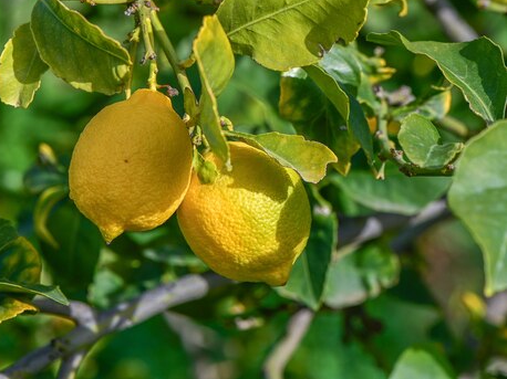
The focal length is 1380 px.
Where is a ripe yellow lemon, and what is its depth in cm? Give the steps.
Location: (131, 165)
Opposite edges: (103, 237), (159, 93)
Span in pixels = √((159 - 103)² + (237 - 93)²) = 155 px
Real span ≈ 7.8 cm
Depth = focal length · real span / span in pixels = 1380 · 7.8 / 155 = 69.4 cm
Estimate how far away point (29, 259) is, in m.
0.803
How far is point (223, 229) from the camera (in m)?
0.703
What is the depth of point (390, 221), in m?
0.953
